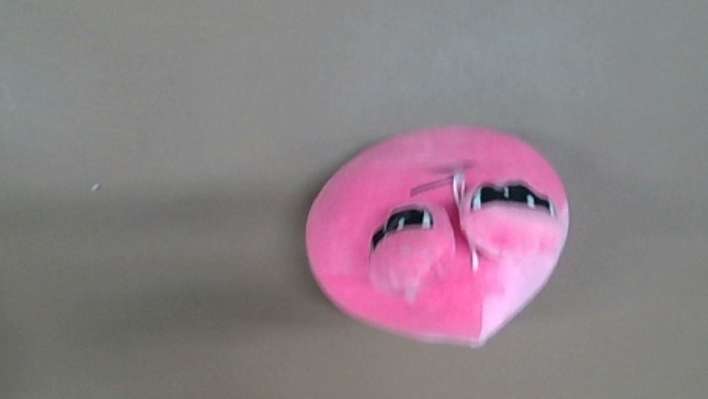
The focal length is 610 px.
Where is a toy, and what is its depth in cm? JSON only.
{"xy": [437, 233], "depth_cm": 32.7}
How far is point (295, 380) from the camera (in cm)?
54.0
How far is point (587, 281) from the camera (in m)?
0.517
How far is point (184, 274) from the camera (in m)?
0.527
